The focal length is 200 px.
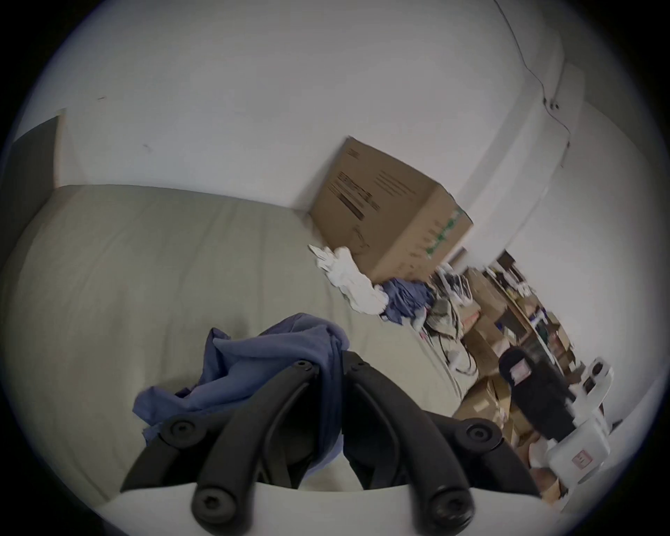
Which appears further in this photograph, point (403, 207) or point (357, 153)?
point (357, 153)

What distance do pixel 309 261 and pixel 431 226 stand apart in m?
0.490

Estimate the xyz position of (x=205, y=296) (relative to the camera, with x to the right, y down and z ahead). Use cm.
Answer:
(-31.2, 6.6, 41.1)

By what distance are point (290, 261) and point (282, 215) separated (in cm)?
34.7

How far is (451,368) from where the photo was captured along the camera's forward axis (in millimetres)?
643

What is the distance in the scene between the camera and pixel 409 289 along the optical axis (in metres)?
0.865

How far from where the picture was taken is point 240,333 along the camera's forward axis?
0.397 m

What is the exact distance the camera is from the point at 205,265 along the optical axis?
47.4cm

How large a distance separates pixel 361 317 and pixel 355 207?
473 millimetres

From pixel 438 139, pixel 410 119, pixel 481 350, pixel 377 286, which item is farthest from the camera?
pixel 438 139

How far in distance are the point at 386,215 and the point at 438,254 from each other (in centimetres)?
40.4

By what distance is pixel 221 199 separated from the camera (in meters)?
0.763

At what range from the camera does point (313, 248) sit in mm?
811

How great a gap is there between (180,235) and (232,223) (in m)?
0.217

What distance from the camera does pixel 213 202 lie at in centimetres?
71.7

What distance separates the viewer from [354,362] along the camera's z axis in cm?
9.4

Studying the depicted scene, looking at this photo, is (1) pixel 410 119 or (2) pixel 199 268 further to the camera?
(1) pixel 410 119

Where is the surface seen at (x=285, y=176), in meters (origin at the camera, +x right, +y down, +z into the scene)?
(-0.253, -0.473, 0.927)

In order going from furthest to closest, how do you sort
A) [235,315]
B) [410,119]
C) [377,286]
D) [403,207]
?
[410,119] > [377,286] > [403,207] > [235,315]

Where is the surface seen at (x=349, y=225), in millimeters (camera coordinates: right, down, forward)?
(65, -192, 862)

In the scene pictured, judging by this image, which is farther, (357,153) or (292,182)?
(292,182)

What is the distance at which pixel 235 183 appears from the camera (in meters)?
0.818

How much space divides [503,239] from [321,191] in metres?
2.599
